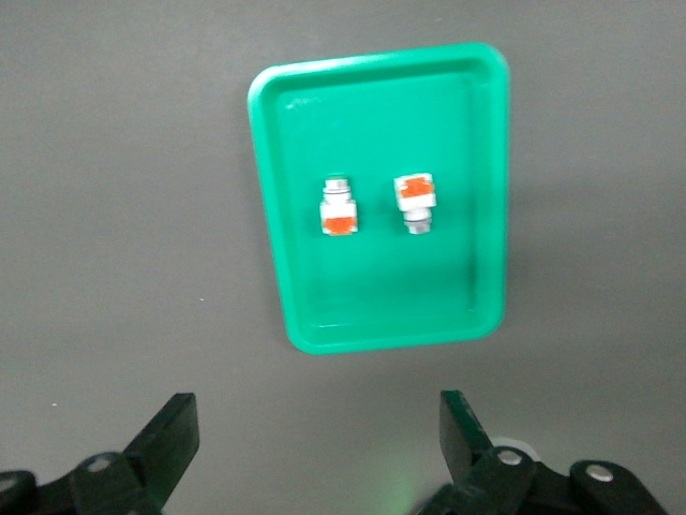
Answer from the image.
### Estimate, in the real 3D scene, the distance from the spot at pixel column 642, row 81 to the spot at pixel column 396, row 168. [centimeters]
27.8 centimetres

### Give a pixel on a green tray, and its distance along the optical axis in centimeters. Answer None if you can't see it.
column 279, row 279, 48.3 centimetres

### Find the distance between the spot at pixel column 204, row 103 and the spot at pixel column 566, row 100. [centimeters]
39.2 centimetres

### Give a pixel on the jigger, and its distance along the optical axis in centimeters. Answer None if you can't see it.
None

